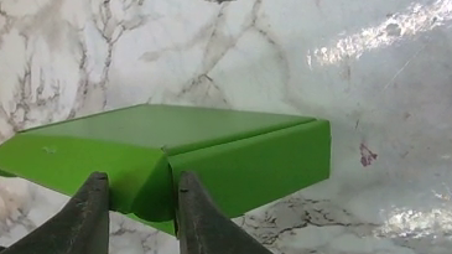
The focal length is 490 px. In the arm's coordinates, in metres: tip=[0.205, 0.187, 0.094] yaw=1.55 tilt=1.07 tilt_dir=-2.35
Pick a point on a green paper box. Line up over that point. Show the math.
Green paper box: pixel (253, 159)
Spot straight below the gripper: (147, 185)
Error right in the picture ~ 0.006 m
Error up in the picture ~ 0.002 m
Picture right, in the arm's axes = (cos(yaw), sin(yaw)) = (cos(1.55), sin(1.55)) = (0.021, 1.000)
Picture up, in the arm's axes = (-sin(yaw), cos(yaw)) = (-1.000, 0.021)
Move = error right * picture right + error up * picture up = 0.006 * (0.021, 1.000) + 0.002 * (-1.000, 0.021) = (-0.002, 0.006) m
Target = tip + move = (0.205, 0.187) + (-0.002, 0.006) = (0.203, 0.193) m
Distance to move = sqrt((-0.002)**2 + 0.006**2) = 0.006 m
Lined up before moving (within 0.02 m)? 0.006 < 0.02, so yes
